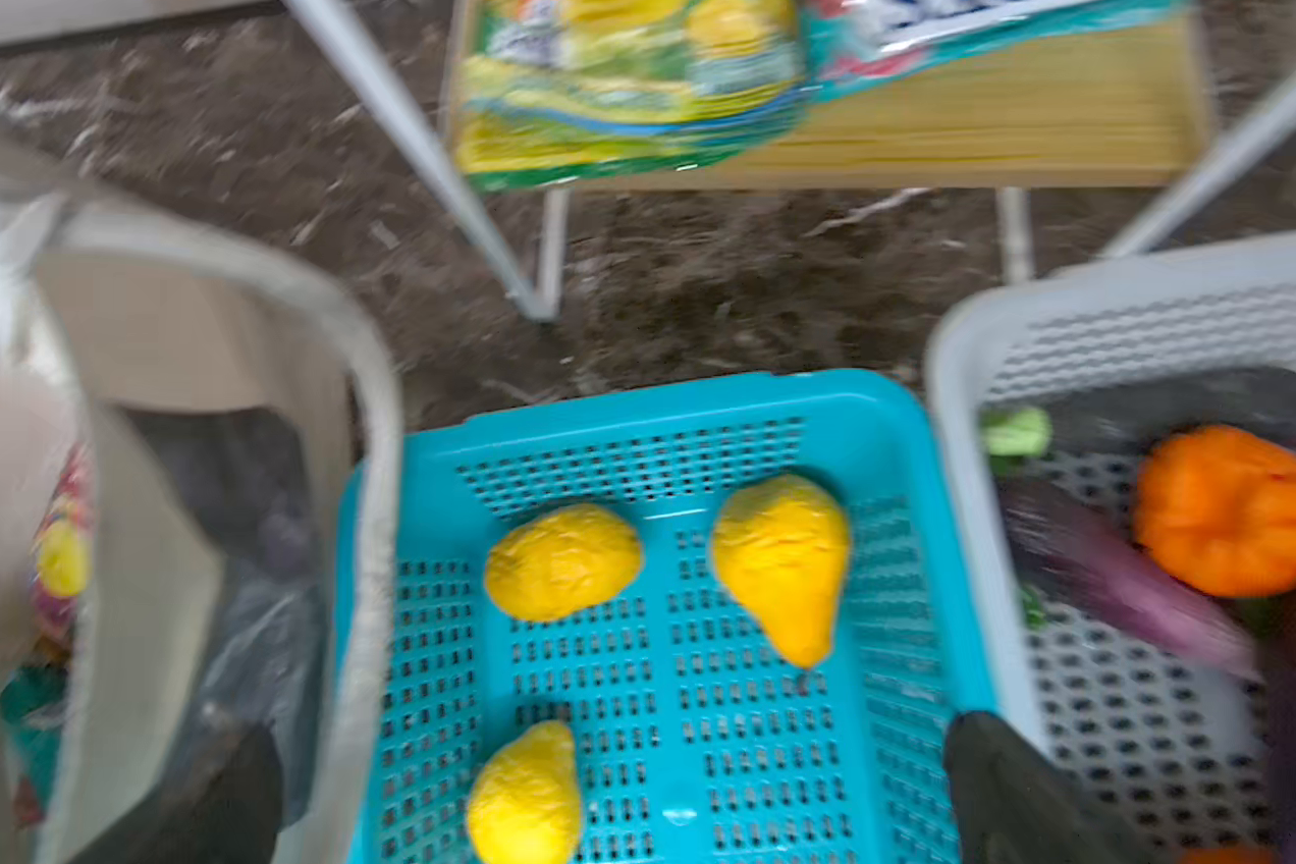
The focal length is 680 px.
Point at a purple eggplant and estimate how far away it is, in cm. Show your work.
Location: (1074, 556)
Endpoints: (1100, 621), (1142, 555)
Apparent size = sqrt((1142 - 1100)**2 + (621 - 555)**2) = 78 px
Actual size ~ 3.4 cm
Depth = focal length * actual size / apparent size = 680 * 3.4 / 78 = 29.6 cm
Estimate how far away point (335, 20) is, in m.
0.202
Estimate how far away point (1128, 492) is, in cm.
35.6
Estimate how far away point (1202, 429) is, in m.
0.328
